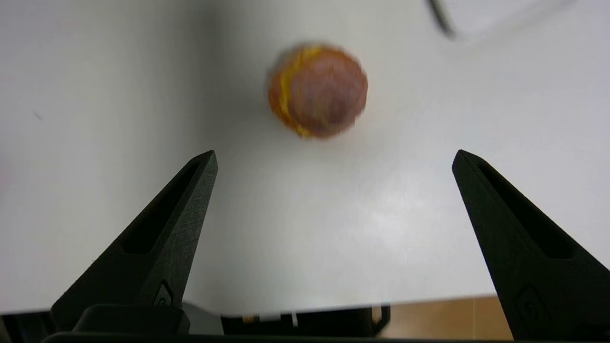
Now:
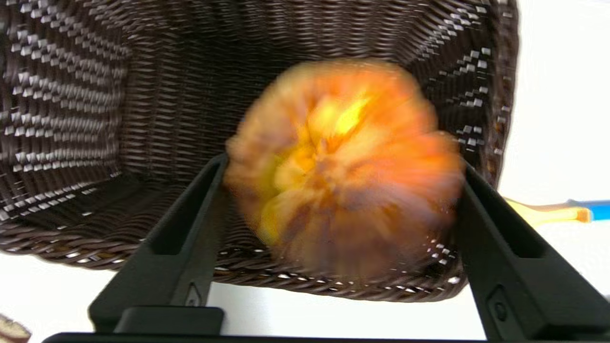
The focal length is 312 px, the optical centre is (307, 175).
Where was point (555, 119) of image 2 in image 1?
out of view
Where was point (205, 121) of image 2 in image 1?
out of view
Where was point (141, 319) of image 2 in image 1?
on the gripper
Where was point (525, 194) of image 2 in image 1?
out of view
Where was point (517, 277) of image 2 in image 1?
on the gripper
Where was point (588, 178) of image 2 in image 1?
out of view
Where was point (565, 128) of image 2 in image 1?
out of view
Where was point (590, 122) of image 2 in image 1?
out of view
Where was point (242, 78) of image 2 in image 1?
out of view
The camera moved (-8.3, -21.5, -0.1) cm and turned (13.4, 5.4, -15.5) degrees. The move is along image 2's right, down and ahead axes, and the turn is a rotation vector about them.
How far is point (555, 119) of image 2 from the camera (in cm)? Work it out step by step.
Match in image 1: out of view, so can't triangulate
Depth ≈ 29.4 cm
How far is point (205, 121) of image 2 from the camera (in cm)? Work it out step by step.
Match in image 1: out of view, so can't triangulate
Depth ≈ 27.0 cm
